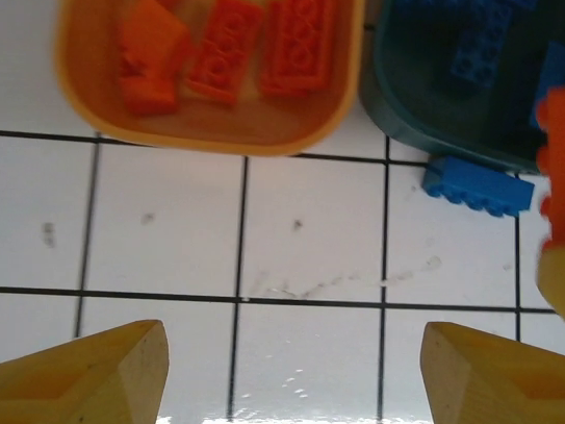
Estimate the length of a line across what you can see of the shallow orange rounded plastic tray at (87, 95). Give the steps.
Actual size ≈ 16.2 cm
Edge pixels: (55, 47), (360, 47)
Size in the image = 360 - 55 = 305 px
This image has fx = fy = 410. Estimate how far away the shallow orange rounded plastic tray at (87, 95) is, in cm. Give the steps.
Depth = focal length · actual size / size in the image = 410 · 16.2 / 305 = 21.8 cm
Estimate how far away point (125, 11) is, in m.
0.274
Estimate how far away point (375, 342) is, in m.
0.279
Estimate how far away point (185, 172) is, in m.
0.278
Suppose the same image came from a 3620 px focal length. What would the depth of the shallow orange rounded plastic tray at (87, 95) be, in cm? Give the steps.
Depth = focal length · actual size / size in the image = 3620 · 16.2 / 305 = 192.3 cm
